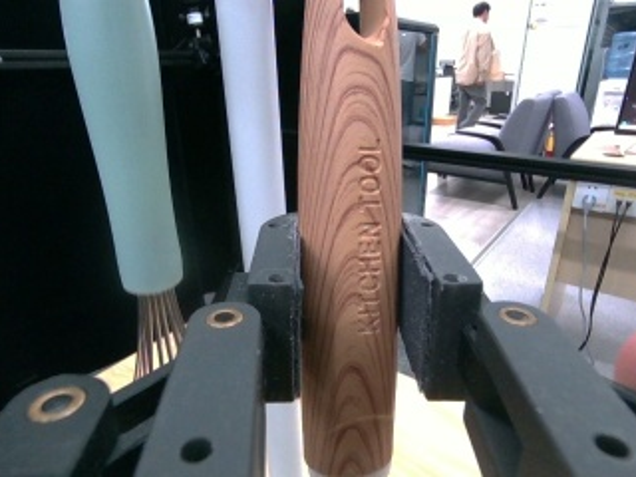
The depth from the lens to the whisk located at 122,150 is 13.5 cm.
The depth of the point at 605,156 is 122.3 cm.
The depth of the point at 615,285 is 131.2 cm.
